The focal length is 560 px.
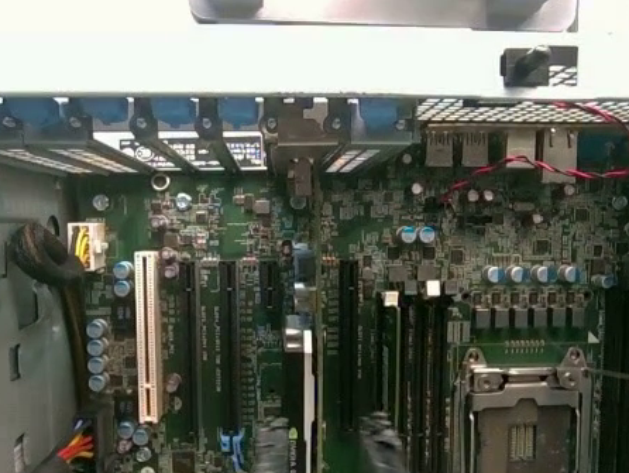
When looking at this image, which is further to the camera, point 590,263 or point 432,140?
point 590,263

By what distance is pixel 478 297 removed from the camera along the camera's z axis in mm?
294

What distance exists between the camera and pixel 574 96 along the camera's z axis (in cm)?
14.3

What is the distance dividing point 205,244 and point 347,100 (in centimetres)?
13.2

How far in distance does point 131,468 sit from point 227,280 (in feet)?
0.367

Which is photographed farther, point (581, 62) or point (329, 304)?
point (329, 304)

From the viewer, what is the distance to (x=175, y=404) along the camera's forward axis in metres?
0.282

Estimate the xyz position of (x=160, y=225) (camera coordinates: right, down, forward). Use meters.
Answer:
(-0.077, -0.005, 0.277)

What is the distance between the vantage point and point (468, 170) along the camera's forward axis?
291mm

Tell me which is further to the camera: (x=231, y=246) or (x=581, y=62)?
(x=231, y=246)

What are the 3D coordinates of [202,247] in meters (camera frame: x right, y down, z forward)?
(-0.057, 0.006, 0.283)

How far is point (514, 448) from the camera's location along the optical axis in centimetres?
29.4

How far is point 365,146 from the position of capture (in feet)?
0.609

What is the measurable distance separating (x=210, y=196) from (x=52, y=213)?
76mm

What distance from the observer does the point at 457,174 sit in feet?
0.955

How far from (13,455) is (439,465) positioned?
206mm

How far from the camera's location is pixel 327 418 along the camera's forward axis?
28.8 cm

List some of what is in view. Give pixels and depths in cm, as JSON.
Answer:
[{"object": "graphics card", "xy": [301, 417], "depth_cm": 21.1}, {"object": "motherboard", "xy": [415, 253], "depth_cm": 29.1}, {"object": "silver processor socket", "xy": [526, 431], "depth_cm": 29.5}]
